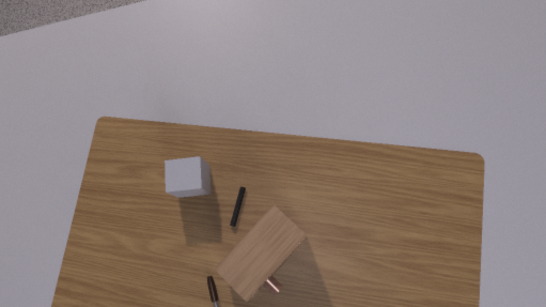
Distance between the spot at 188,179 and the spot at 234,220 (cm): 6.1
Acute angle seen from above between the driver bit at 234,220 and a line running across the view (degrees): 76
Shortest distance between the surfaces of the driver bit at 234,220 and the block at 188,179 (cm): 2.8
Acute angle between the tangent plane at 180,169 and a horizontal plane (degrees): 0
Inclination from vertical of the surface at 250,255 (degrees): 90
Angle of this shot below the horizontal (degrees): 73
